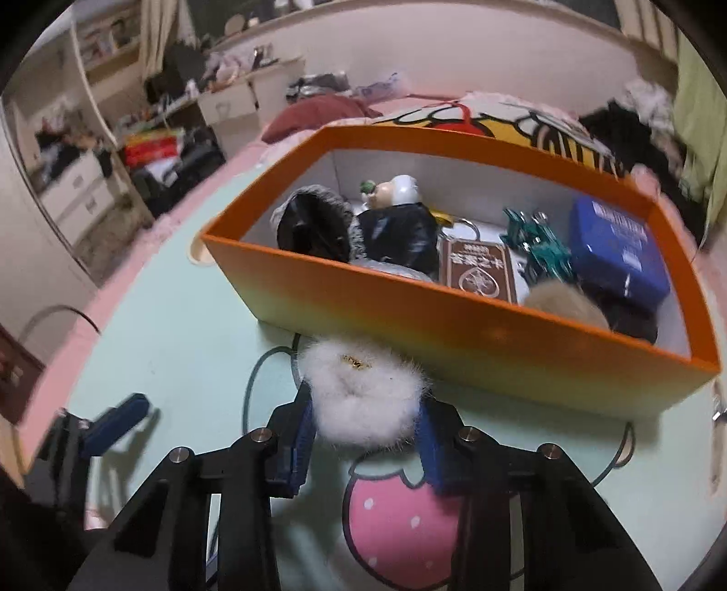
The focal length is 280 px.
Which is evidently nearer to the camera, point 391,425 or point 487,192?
point 391,425

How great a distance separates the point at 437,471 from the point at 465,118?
0.951 ft

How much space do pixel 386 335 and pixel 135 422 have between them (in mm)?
152

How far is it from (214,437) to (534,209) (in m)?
0.233

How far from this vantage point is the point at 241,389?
0.439ft

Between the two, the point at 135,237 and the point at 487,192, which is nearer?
the point at 487,192

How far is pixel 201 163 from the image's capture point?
120.7cm

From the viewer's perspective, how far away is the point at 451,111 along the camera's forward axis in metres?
0.241

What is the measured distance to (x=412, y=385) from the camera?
10.5 centimetres

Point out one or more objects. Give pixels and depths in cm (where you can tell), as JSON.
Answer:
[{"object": "blue tin", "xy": [614, 244]}, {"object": "brown card", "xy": [478, 268], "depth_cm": 13.4}, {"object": "white fluffy scrunchie", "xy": [363, 390], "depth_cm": 10.5}, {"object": "orange box", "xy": [454, 327], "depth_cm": 8.8}, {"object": "small gold charm", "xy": [357, 362], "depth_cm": 11.1}, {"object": "printed strawberry", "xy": [400, 523], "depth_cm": 8.8}]

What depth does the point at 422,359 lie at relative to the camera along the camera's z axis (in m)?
0.114

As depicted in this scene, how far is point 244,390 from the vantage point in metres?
0.133

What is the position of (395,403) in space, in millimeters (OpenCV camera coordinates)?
(12, 40, 100)

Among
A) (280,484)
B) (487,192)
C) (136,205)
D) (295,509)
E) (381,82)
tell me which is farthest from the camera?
(136,205)

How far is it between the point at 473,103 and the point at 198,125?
1545 millimetres

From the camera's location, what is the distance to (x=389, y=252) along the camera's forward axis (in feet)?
0.469

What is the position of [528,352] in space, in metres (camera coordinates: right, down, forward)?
(0.056, 0.019, 0.083)

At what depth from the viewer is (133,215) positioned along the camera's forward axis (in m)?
1.286
